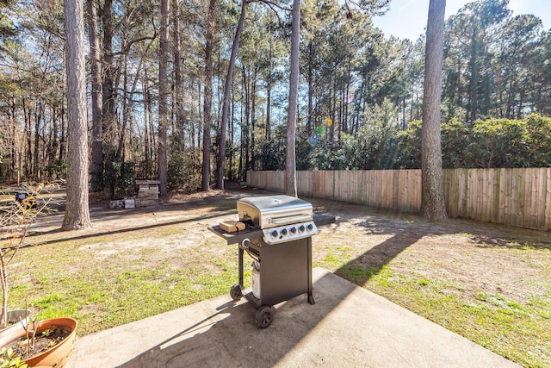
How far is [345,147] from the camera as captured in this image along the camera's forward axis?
983 centimetres

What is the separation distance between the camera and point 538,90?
14062mm

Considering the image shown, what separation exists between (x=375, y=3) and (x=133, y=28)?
30.4ft

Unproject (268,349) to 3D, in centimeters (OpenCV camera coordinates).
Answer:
(-5, 112, 159)

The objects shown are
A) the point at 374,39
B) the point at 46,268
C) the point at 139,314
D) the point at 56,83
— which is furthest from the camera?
the point at 374,39

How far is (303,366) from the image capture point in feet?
4.73

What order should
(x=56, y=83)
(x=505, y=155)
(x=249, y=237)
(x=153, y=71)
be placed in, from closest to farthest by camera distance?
(x=249, y=237) → (x=505, y=155) → (x=56, y=83) → (x=153, y=71)

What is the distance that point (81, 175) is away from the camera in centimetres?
467

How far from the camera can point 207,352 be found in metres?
1.57

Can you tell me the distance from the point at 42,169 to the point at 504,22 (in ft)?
99.6

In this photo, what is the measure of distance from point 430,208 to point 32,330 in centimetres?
691

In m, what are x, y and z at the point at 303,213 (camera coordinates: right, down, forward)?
(0.23, 0.24, 1.91)

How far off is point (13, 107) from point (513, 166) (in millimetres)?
20523

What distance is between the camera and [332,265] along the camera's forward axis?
119 inches

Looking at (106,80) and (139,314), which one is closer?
(139,314)

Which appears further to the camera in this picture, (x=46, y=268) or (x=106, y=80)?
(x=106, y=80)

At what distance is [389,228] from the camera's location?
4871mm

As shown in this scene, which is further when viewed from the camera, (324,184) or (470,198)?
(324,184)

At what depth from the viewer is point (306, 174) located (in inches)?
436

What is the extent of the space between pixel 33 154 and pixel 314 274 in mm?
26764

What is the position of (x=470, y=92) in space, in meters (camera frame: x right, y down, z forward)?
(12.35, -5.78, 14.80)

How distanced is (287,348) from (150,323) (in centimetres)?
113

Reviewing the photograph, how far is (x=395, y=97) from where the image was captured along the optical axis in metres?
17.1
